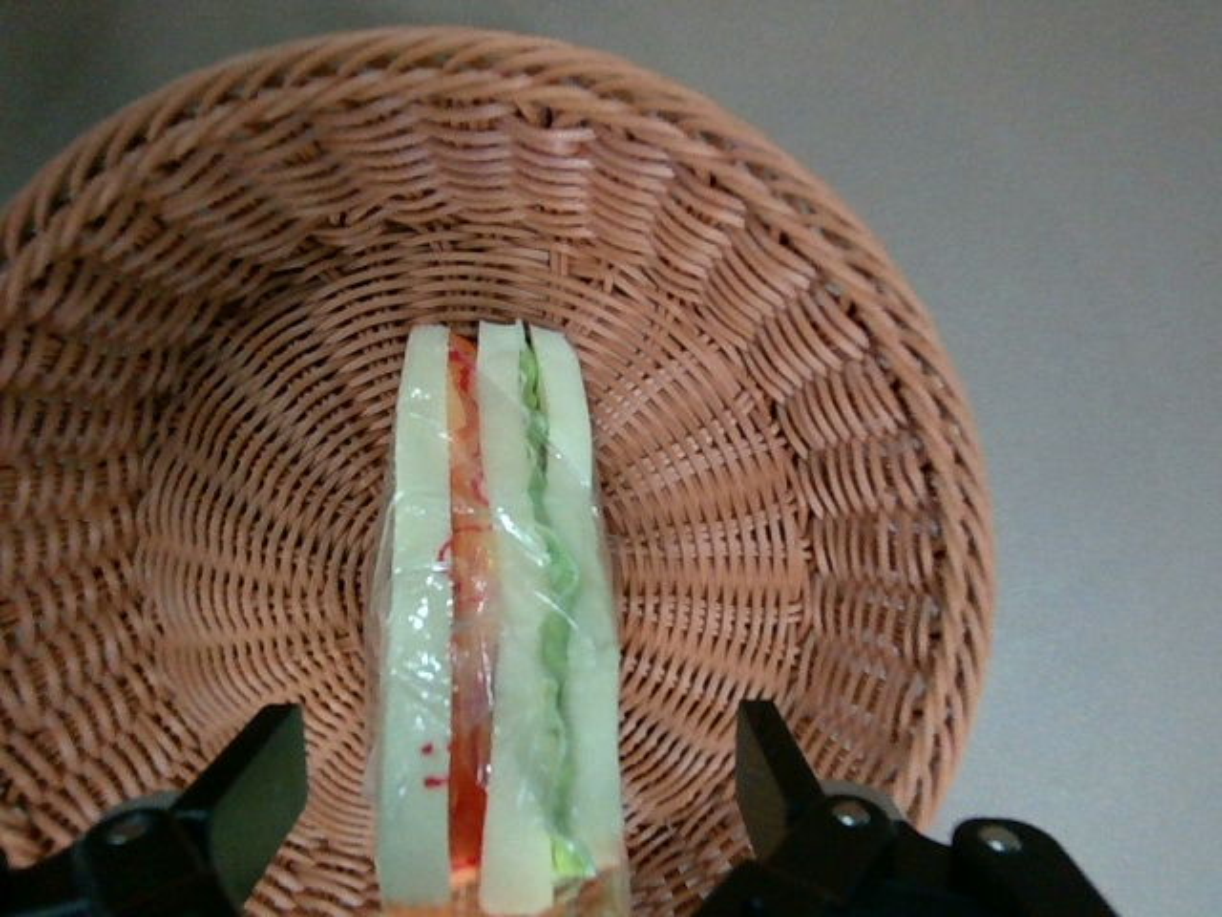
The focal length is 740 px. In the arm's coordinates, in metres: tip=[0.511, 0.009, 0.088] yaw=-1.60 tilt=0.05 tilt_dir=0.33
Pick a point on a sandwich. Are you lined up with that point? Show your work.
Sandwich: pixel (497, 631)
Where the gripper would land: (561, 705)
Error right in the image ~ -0.012 m
Error up in the image ~ 0.021 m
Image right, in the arm's axes = (cos(yaw), sin(yaw)) = (cos(-1.60), sin(-1.60)) = (-0.029, -1.000)
Image up, in the arm's axes = (-sin(yaw), cos(yaw)) = (1.000, -0.029)
Move = error right * image right + error up * image up = -0.012 * (-0.029, -1.000) + 0.021 * (1.000, -0.029) = (0.021, 0.011) m
New position = tip + move = (0.511, 0.009) + (0.021, 0.011) = (0.532, 0.020) m
Length of the move = sqrt(0.021**2 + 0.011**2) = 0.024 m
Lined up (within 0.02 m)? 0.024 >= 0.02, so no
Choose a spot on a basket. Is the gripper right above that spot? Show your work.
Basket: pixel (802, 478)
Where the gripper would land: (561, 705)
Error right in the image ~ 0.069 m
Error up in the image ~ 0.041 m
Image right, in the arm's axes = (cos(yaw), sin(yaw)) = (cos(-1.60), sin(-1.60)) = (-0.029, -1.000)
Image up, in the arm's axes = (-sin(yaw), cos(yaw)) = (1.000, -0.029)
Move = error right * image right + error up * image up = 0.069 * (-0.029, -1.000) + 0.041 * (1.000, -0.029) = (0.039, -0.070) m
New position = tip + move = (0.511, 0.009) + (0.039, -0.070) = (0.550, -0.061) m
Length of the move = sqrt(0.039**2 + (-0.070)**2) = 0.080 m
Lined up (within 0.02 m)? 0.080 >= 0.02, so no
